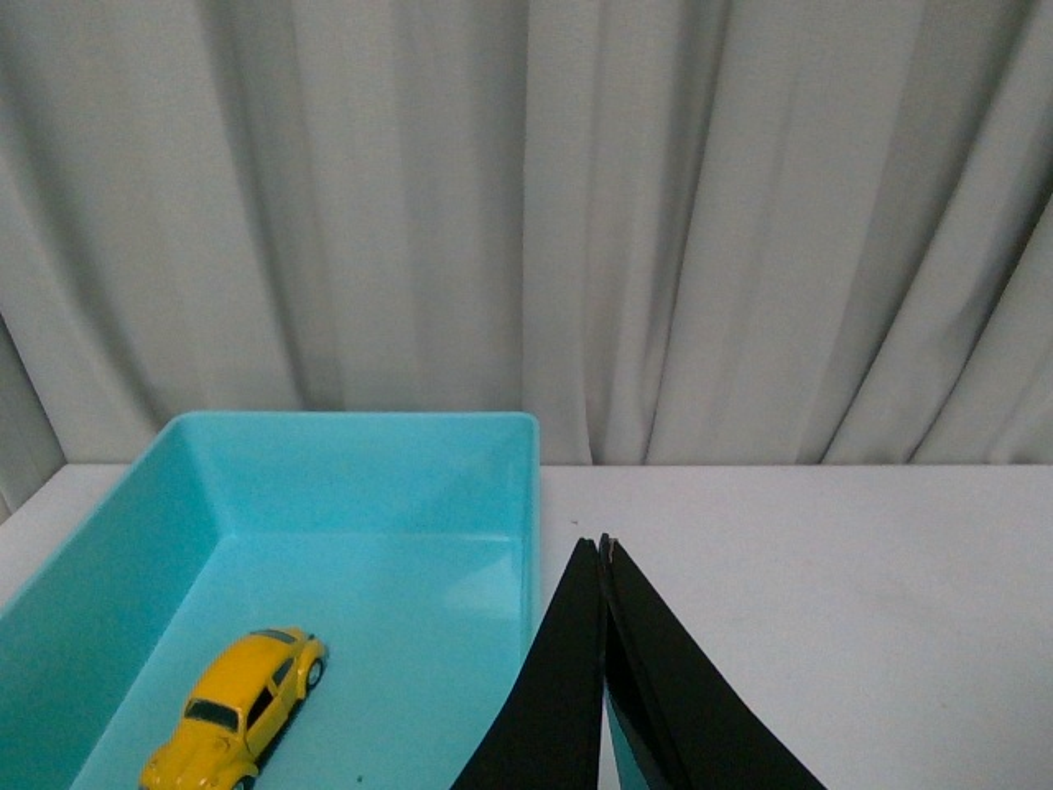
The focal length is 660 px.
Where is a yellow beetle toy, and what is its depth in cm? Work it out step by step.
Position in the image: (236, 708)
Edges: (193, 690), (272, 741)
Apparent span = √((272 − 193)² + (741 − 690)²) = 94 px
Real span ≈ 4.6 cm
Distance from the camera = focal length × real span / apparent span = 660 × 4.6 / 94 = 32.3 cm
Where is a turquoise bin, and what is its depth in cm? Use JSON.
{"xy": [530, 494], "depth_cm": 37.7}
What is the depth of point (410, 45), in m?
0.376
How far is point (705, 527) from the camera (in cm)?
49.9
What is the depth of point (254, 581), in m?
0.442
